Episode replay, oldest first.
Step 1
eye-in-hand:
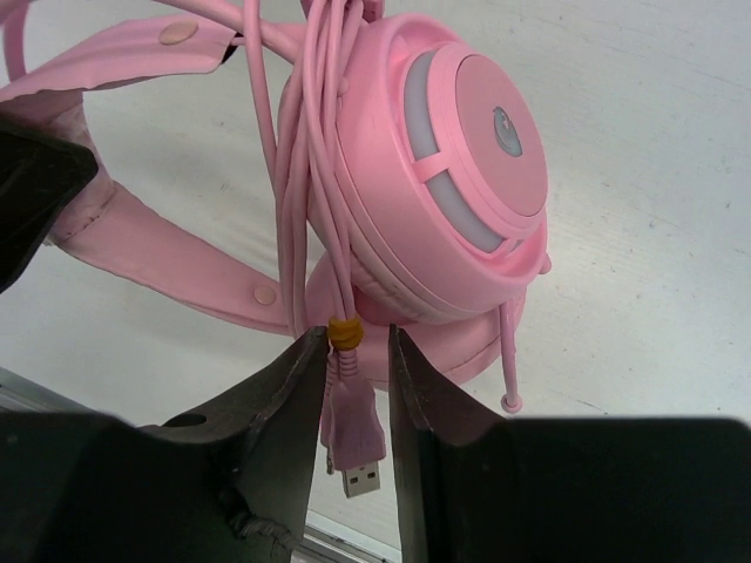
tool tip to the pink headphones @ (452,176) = 59mm.
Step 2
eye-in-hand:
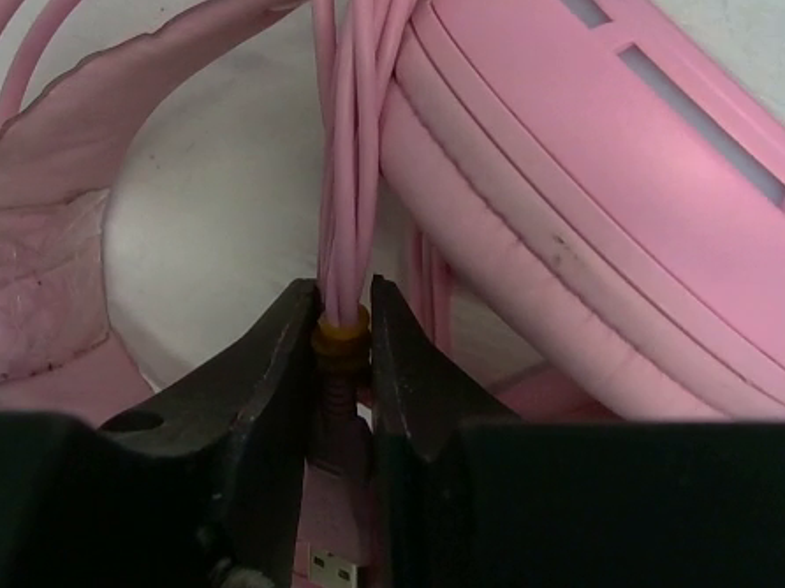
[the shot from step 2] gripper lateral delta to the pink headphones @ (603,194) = Right: 40mm.
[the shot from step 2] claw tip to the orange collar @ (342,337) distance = 25mm.
